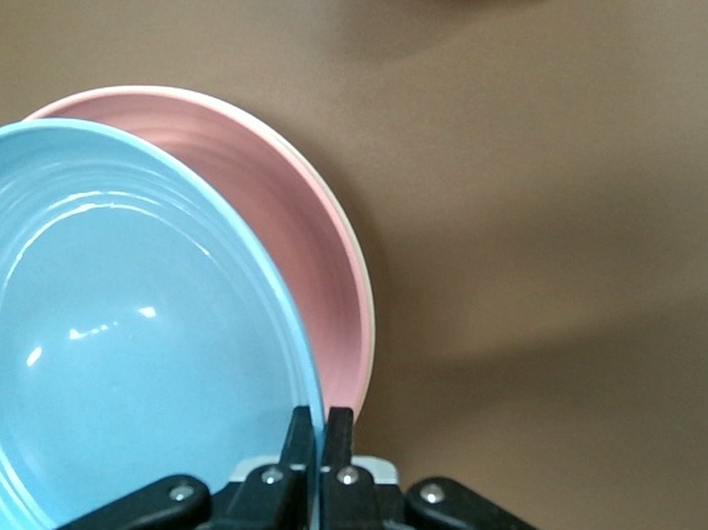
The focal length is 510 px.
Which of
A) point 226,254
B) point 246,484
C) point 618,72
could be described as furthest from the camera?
point 618,72

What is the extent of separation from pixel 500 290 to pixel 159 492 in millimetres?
155

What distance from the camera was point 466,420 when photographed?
22.9 centimetres

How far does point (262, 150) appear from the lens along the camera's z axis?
8.33 inches

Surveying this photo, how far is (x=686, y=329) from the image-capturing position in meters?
0.20

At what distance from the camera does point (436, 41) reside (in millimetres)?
208

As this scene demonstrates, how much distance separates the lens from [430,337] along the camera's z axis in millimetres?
227

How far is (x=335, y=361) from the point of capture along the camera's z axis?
0.22 meters

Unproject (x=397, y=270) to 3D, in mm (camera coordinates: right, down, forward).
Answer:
(19, 2, 227)

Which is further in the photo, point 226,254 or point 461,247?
point 461,247

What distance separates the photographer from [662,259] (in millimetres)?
204

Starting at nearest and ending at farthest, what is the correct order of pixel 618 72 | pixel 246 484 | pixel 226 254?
pixel 246 484, pixel 226 254, pixel 618 72

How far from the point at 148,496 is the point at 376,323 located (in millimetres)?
136

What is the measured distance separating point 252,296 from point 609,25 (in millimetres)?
172

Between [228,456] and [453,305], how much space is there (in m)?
0.11

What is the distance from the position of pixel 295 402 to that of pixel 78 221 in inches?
3.89

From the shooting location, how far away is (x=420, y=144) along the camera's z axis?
21.7 cm

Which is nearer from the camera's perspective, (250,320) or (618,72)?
(250,320)

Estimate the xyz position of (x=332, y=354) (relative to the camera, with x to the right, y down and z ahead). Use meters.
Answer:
(-0.009, 0.038, 0.221)

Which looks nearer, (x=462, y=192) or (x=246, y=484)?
(x=246, y=484)

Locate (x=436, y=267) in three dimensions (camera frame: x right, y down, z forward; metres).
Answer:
(0.036, 0.001, 0.223)

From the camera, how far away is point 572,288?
0.697 feet

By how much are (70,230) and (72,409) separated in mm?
70
